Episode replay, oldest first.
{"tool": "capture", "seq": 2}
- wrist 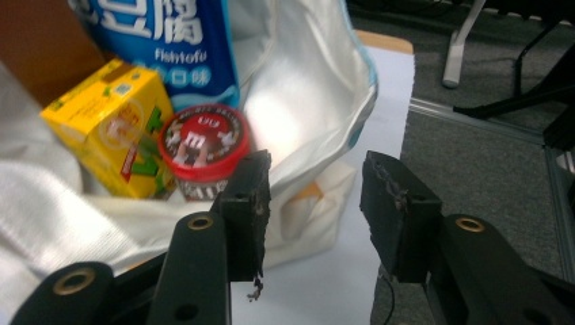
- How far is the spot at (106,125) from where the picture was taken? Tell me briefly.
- The spot at (106,125) is at a depth of 18.0 cm.
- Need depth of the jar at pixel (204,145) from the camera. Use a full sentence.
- In this image, the depth of the jar at pixel (204,145) is roughly 20.5 cm.
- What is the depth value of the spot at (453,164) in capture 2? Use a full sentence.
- The spot at (453,164) in capture 2 is at a depth of 108.8 cm.
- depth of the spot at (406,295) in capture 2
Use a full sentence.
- Seen from the camera, the spot at (406,295) in capture 2 lies at a depth of 83.7 cm.
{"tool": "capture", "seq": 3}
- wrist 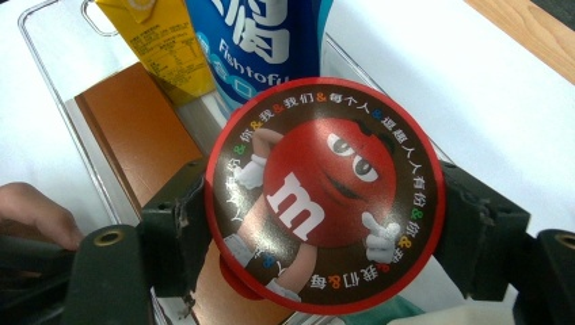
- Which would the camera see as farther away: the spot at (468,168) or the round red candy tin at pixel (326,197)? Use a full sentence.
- In this photo, of the spot at (468,168) and the round red candy tin at pixel (326,197), the more distant one is the spot at (468,168).
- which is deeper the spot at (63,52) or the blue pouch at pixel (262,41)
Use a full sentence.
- As for the spot at (63,52) and the blue pouch at pixel (262,41), the farther away is the spot at (63,52).
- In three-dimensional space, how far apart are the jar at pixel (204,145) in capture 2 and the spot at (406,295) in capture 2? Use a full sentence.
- A string stretched from the jar at pixel (204,145) in capture 2 to the spot at (406,295) in capture 2 would measure 84.4 cm.
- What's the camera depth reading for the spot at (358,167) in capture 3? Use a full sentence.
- The camera sees the spot at (358,167) in capture 3 at a depth of 8.0 cm.
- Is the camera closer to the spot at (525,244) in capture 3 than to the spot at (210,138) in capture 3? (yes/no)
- yes
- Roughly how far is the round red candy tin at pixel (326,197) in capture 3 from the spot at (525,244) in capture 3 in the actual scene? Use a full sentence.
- The real-world distance between the round red candy tin at pixel (326,197) in capture 3 and the spot at (525,244) in capture 3 is approximately 4.6 cm.
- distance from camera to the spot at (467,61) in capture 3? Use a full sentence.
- The spot at (467,61) in capture 3 appears at a camera distance of 26.1 cm.
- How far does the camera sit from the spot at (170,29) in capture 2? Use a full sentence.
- The distance between the lens and the spot at (170,29) in capture 2 is 19.1 cm.
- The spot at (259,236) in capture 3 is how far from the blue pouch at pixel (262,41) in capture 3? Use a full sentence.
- The real-world distance between the blue pouch at pixel (262,41) in capture 3 and the spot at (259,236) in capture 3 is approximately 6.4 cm.
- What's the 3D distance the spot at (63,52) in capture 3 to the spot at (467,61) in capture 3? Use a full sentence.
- Measured in 3D, the distance from the spot at (63,52) in capture 3 to the spot at (467,61) in capture 3 is 33.6 cm.
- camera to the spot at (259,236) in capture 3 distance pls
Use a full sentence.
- From the look of it, the spot at (259,236) in capture 3 is 7.8 cm from the camera.
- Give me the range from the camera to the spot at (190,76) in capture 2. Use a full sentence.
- From the lens, the spot at (190,76) in capture 2 is about 21.5 cm away.
